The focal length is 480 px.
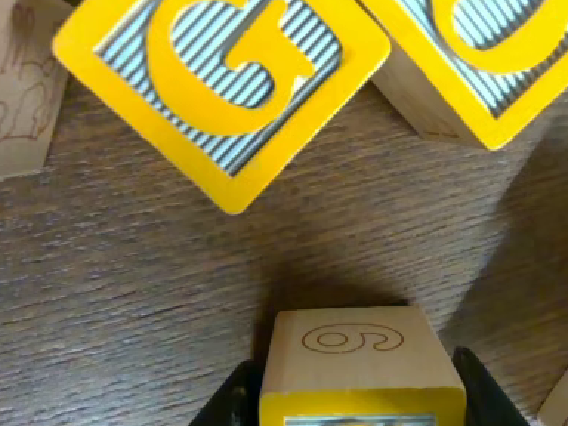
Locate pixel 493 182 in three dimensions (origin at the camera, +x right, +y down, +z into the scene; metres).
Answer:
(0.043, -0.006, 0.094)

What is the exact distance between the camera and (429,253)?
0.318 ft

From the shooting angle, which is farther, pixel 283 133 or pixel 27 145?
pixel 27 145

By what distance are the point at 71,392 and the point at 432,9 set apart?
98 mm

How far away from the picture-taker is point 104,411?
10.4cm

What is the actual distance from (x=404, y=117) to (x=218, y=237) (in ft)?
0.141

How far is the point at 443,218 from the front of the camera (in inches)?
3.76

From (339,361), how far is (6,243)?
66 millimetres

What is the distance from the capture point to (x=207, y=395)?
0.103 m

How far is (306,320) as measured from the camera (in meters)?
0.095

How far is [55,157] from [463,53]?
7.4 centimetres

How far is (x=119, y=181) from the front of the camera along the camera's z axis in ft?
0.310

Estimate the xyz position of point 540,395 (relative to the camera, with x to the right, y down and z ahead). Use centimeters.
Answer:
(5.9, 4.2, 10.3)

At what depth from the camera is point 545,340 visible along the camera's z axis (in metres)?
0.100

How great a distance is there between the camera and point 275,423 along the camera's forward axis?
0.075 metres

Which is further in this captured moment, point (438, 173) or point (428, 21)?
point (438, 173)

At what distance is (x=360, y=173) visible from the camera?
0.094 metres

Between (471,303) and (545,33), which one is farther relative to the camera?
(471,303)

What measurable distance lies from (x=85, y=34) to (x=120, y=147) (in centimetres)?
3.5

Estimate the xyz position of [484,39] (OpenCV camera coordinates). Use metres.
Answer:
(0.026, -0.023, 0.060)

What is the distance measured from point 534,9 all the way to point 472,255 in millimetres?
52
